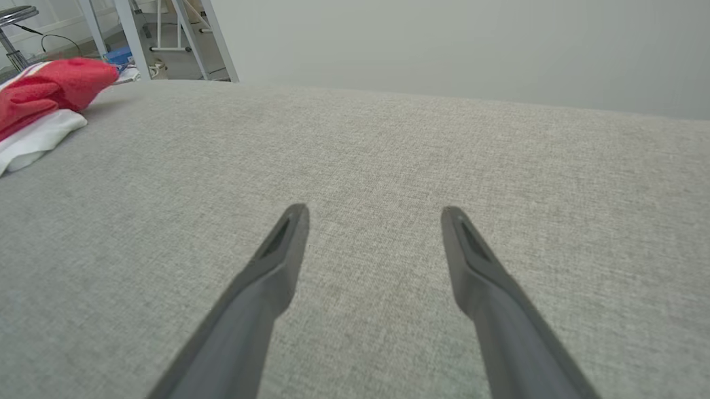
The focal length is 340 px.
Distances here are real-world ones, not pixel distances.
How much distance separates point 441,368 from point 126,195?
0.210 m

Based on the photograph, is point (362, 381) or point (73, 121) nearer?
point (362, 381)

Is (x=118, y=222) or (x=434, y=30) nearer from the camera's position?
(x=118, y=222)

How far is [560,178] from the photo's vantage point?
169 millimetres

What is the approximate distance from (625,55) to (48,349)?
1.865ft

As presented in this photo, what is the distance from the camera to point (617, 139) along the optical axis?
194mm

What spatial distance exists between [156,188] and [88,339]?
101mm

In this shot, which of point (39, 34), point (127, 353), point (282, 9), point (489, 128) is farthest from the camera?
point (39, 34)

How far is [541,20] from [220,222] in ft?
1.464

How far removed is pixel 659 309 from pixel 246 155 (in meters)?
0.226

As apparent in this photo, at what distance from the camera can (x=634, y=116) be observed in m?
0.220

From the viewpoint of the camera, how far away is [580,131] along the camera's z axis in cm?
20.6

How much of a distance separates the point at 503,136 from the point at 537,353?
174 mm

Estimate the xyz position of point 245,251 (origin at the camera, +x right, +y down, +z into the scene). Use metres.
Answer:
(-0.051, 0.024, 0.158)

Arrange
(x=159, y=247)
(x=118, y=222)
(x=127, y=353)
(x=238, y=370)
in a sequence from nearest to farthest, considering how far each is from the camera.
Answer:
1. (x=238, y=370)
2. (x=127, y=353)
3. (x=159, y=247)
4. (x=118, y=222)

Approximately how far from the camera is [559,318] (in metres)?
0.113

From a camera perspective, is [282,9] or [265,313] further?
[282,9]

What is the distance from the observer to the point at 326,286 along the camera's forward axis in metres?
0.137

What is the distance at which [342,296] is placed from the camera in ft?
0.433

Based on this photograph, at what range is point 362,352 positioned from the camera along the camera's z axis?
115 millimetres

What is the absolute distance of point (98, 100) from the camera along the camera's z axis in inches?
15.59

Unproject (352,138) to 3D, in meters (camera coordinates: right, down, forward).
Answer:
(-0.002, -0.043, 0.229)

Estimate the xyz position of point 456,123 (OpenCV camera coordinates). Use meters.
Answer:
(0.072, -0.054, 0.232)
